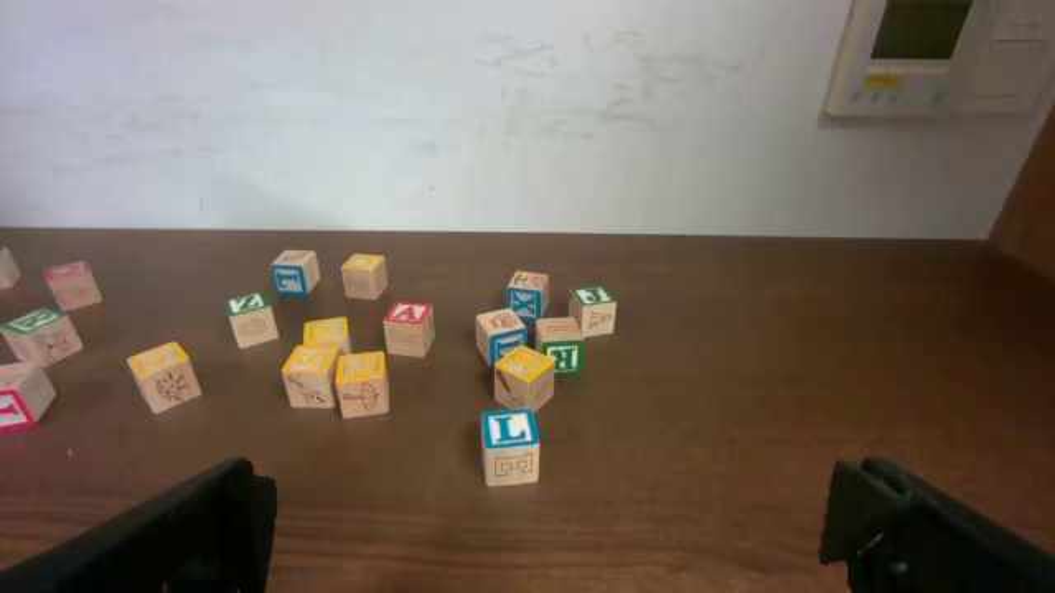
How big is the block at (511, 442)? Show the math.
Real size ≈ 4.1 cm
Endpoints: (509, 411), (514, 483)
Apparent size = sqrt((514 - 509)^2 + (483 - 411)^2) = 72 px
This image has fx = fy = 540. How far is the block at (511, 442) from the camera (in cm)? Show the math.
Distance from the camera = focal length * real size / apparent size = 540 * 4.1 / 72 = 30.8 cm
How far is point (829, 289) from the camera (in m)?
0.523
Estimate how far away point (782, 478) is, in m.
0.316
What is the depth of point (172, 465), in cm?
31.6
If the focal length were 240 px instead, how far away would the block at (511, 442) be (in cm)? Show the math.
Distance from the camera = focal length * real size / apparent size = 240 * 4.1 / 72 = 13.7 cm
